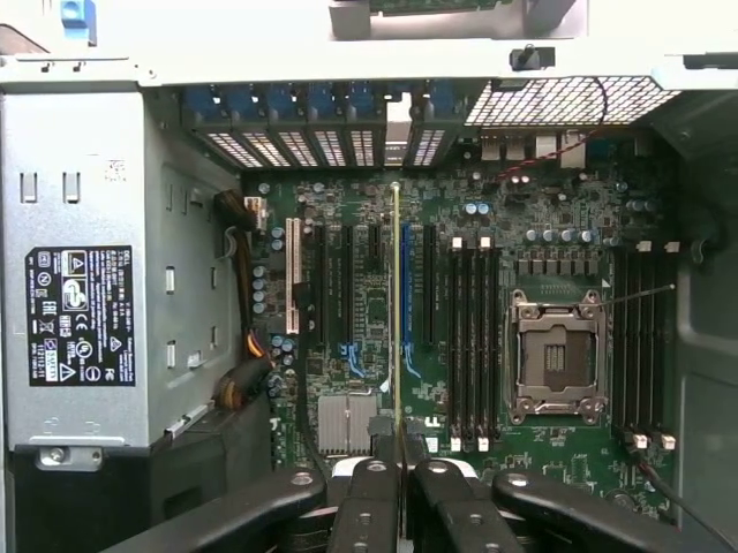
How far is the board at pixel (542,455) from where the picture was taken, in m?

Approximately 0.347 m.

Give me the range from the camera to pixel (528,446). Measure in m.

Approximately 0.347 m.

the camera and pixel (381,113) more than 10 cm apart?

Yes.

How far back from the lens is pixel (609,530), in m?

Approximately 0.083 m.

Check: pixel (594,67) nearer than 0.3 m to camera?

Yes.

